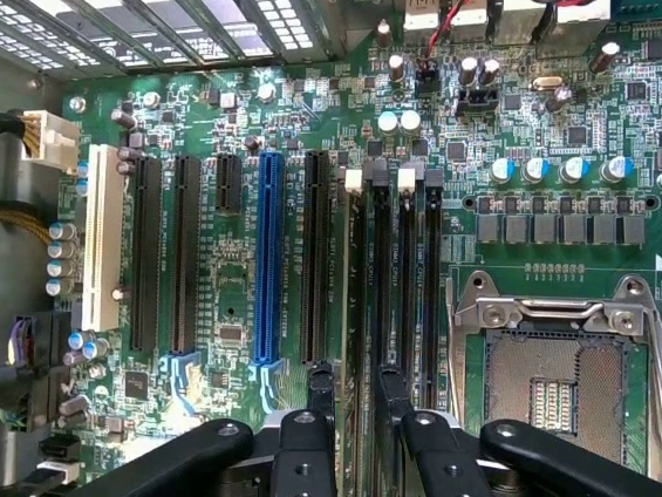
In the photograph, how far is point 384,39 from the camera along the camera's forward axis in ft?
0.63

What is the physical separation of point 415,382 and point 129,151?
6.44 inches

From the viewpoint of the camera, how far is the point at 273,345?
195 mm

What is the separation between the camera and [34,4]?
162 mm

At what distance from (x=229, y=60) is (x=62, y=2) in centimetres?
6.8

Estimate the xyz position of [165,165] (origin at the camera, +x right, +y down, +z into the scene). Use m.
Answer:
(-0.079, -0.039, 0.217)

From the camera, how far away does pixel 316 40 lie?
0.19 m

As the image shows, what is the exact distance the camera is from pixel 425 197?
0.19 meters

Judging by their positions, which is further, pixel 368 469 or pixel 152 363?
pixel 152 363

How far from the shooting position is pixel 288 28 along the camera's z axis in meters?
0.18

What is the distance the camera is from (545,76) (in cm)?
18.6

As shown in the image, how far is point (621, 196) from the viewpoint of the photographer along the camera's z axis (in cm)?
17.9

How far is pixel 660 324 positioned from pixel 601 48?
105 millimetres

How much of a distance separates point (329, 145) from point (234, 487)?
0.14 metres

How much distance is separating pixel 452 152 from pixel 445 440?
0.12 meters

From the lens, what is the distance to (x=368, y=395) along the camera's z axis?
0.19m

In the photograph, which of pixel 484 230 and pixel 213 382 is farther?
pixel 213 382

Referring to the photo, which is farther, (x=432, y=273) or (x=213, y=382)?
(x=213, y=382)

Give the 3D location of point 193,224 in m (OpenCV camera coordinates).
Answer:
(-0.063, -0.011, 0.209)

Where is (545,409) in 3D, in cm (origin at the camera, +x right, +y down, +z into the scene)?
(8.3, 6.3, 18.0)

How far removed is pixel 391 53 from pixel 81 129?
0.512 feet
